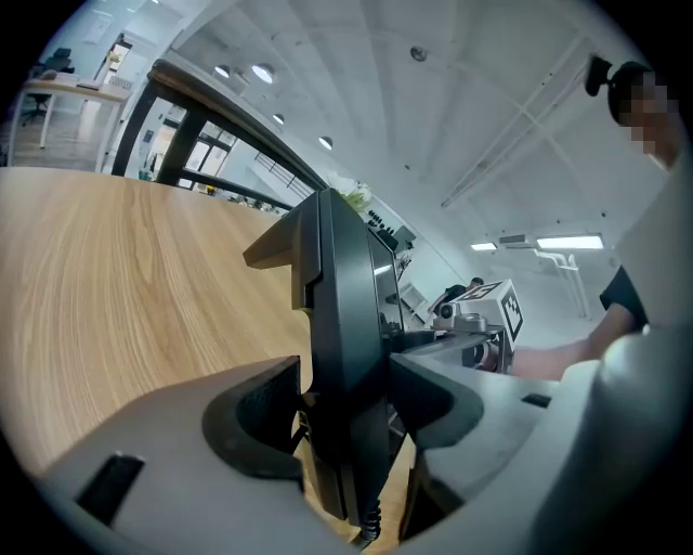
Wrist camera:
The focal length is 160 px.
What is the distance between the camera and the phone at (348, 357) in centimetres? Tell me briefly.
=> Roughly 9.1 cm from the viewpoint.
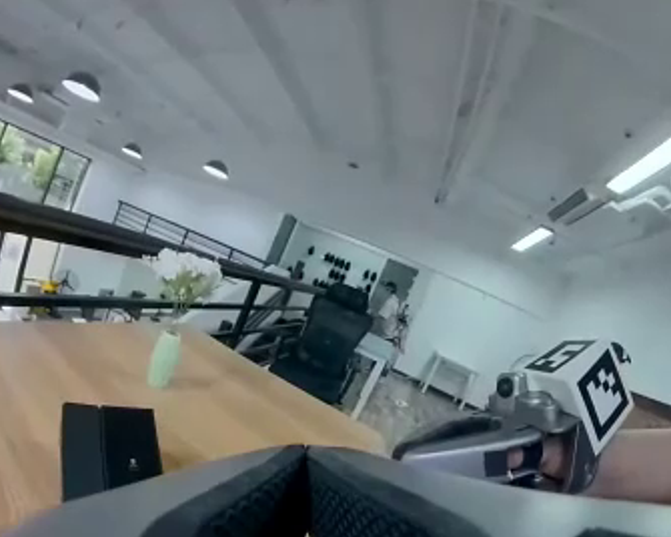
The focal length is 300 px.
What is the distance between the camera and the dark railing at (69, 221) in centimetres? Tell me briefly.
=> Roughly 58.5 cm from the viewpoint.
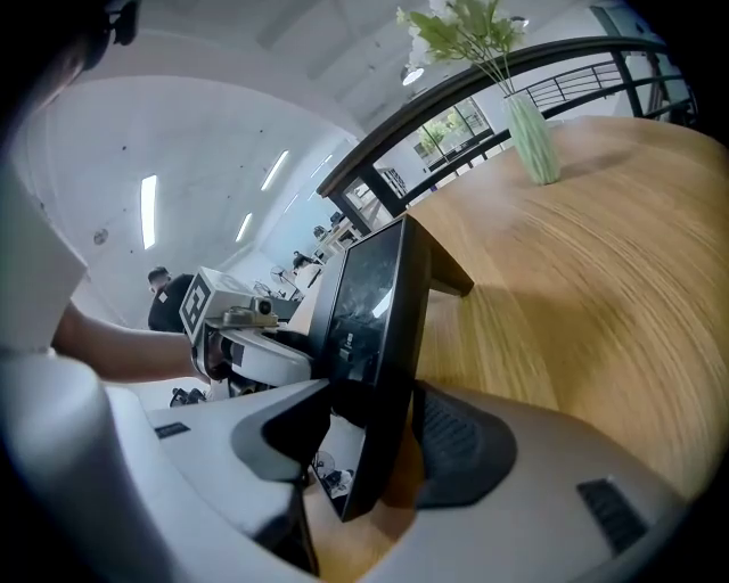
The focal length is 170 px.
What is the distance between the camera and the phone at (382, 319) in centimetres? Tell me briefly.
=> Roughly 9.3 cm from the viewpoint.
